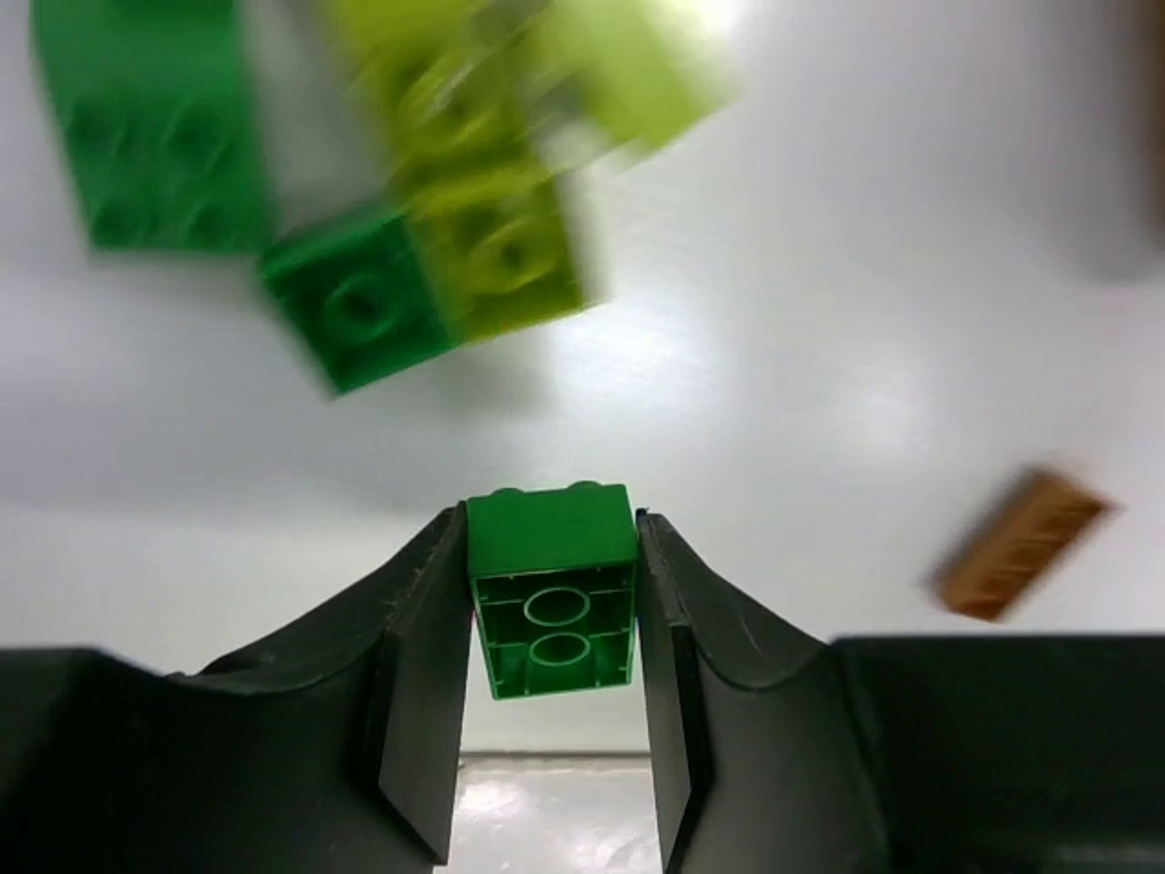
Find the true width of the dark green studded plastic brick at (346, 281).
about 2.9 centimetres
depth of the small dark green lego at (552, 554)
about 12.9 centimetres
Camera-to-dark green studded plastic brick at (346, 281) range?
about 14.5 centimetres
